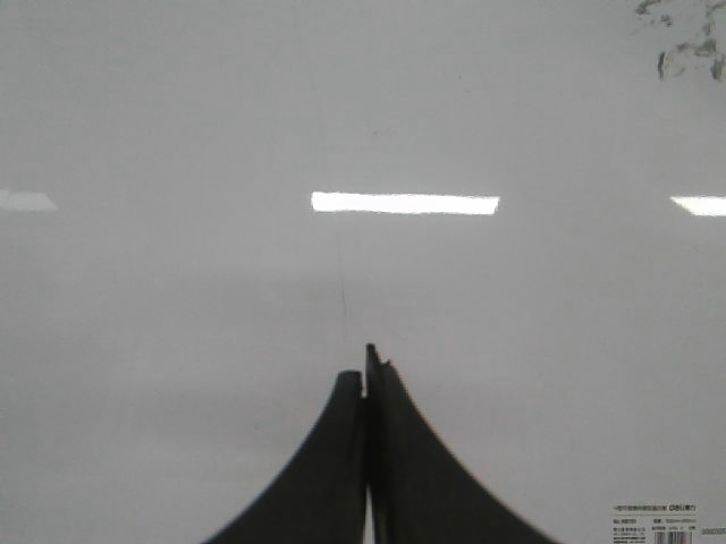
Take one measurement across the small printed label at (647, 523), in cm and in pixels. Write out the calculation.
Real size ≈ 4.5 cm
Opposite edges: (611, 523), (698, 523)
Size in pixels = 698 − 611 = 87 px
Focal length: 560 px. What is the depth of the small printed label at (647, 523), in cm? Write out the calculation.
Distance = focal length × real size ÷ size in pixels = 560 × 4.5 ÷ 87 = 29.0 cm
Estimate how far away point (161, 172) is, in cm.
31.6
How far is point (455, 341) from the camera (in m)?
0.300
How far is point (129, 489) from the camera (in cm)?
29.7
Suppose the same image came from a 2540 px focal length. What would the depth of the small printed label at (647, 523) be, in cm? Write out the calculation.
Distance = focal length × real size ÷ size in pixels = 2540 × 4.5 ÷ 87 = 131.4 cm
